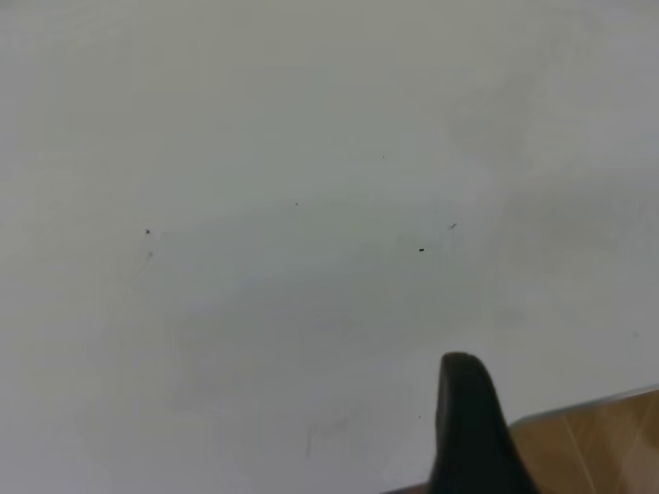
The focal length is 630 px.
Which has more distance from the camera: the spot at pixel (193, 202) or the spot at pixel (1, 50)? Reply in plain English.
Between the spot at pixel (1, 50) and the spot at pixel (193, 202), the one lying at greater depth is the spot at pixel (1, 50).
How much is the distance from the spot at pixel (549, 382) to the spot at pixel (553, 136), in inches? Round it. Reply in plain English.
From the spot at pixel (549, 382) to the spot at pixel (553, 136) it is 8 inches.
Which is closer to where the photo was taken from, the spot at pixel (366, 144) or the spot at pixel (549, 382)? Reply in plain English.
Of the spot at pixel (366, 144) and the spot at pixel (549, 382), the camera is closer to the spot at pixel (549, 382).
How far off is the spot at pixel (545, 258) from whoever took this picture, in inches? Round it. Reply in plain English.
The depth of the spot at pixel (545, 258) is 18 inches.
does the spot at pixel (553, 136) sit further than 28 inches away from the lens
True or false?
False
